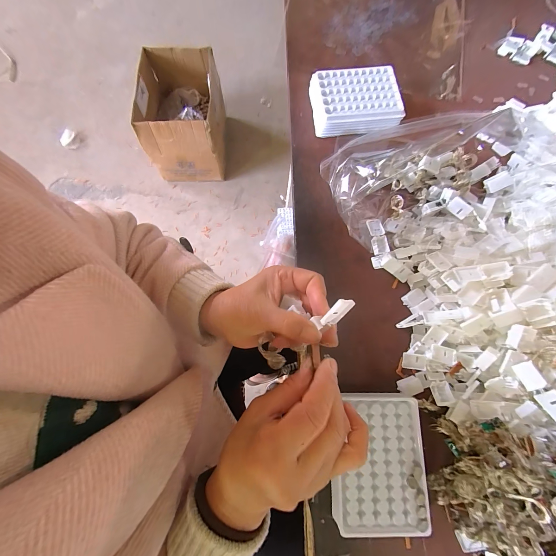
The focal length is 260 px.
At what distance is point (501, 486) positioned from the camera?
0.257 m

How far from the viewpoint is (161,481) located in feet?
0.617

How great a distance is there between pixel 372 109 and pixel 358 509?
0.516 m

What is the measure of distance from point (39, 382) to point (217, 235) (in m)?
1.030

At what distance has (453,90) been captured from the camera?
0.473 m

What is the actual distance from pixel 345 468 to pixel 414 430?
0.501ft

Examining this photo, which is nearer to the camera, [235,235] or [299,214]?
[299,214]

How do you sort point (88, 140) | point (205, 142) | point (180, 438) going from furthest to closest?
point (88, 140) > point (205, 142) > point (180, 438)

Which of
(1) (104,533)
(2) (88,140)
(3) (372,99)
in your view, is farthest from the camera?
(2) (88,140)

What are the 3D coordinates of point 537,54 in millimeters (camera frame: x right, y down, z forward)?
(469, -404, 470)

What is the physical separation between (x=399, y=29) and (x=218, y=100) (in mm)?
819

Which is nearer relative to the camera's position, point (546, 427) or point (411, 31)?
point (546, 427)

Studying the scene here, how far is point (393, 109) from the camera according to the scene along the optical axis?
393 mm

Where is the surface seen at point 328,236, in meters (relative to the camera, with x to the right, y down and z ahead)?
(0.073, -0.060, 0.375)

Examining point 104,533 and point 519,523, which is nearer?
point 104,533

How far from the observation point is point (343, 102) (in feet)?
1.276

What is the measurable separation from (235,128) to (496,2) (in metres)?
1.063

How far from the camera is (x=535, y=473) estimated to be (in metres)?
0.244

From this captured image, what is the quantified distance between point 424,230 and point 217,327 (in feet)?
0.995

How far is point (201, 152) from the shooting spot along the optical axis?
1.008 meters

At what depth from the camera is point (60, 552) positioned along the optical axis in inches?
5.18

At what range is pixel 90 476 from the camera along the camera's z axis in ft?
0.497

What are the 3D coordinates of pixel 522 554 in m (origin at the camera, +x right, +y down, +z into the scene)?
(0.219, 0.247, 0.232)
